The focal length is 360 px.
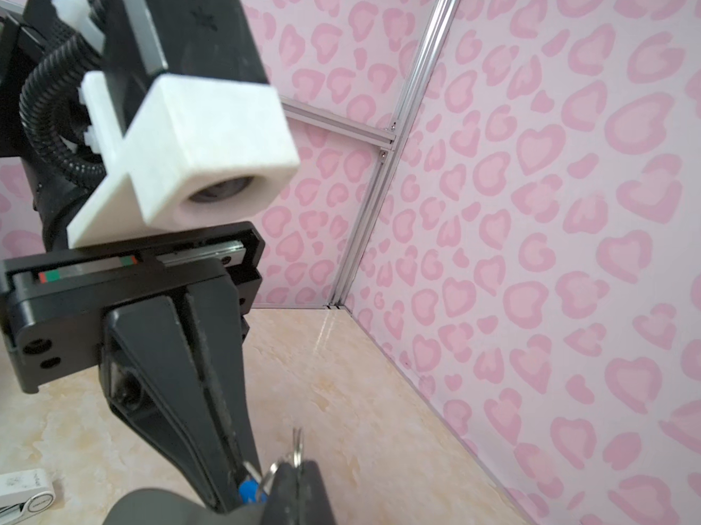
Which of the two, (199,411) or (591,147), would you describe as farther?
(591,147)

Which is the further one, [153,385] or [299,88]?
[299,88]

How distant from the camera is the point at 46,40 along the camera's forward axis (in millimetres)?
143

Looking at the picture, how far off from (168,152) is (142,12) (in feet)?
0.087

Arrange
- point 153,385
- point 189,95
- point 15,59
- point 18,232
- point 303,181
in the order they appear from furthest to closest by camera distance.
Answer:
point 303,181
point 18,232
point 15,59
point 153,385
point 189,95

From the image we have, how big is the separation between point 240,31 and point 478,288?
2.171 ft

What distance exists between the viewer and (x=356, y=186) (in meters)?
0.876

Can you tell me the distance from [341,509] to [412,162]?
0.657 metres

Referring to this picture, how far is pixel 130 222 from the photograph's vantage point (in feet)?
0.361

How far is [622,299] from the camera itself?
0.536 metres

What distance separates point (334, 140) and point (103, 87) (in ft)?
2.427

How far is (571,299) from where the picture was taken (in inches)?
22.83

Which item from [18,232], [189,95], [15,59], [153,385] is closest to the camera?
[189,95]

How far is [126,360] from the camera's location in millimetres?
107

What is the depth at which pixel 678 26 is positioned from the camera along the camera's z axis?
529mm

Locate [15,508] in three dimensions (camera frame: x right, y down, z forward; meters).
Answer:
(-0.317, 0.218, 0.282)

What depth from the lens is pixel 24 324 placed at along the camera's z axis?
0.296 ft

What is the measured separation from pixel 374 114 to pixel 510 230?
0.374 metres

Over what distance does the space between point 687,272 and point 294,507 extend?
0.585 metres

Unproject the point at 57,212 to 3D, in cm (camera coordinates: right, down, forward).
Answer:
(-12.5, -2.0, 13.5)

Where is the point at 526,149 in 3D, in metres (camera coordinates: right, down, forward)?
(0.283, -0.172, 0.654)

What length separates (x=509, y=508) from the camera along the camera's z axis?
0.558 meters
